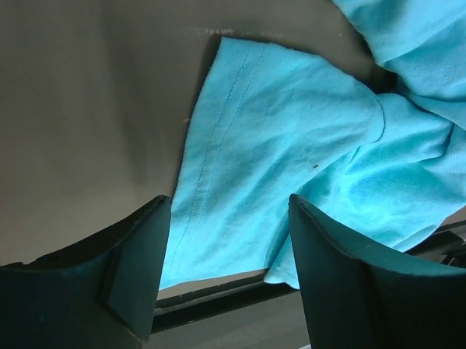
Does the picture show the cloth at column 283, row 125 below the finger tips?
No.

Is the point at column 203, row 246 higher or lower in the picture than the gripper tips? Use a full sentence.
The point at column 203, row 246 is lower in the picture.

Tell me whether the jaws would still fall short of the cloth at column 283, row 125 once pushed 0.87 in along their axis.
yes

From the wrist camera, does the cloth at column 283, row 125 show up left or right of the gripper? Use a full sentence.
The side of the gripper that the cloth at column 283, row 125 is on is the right.

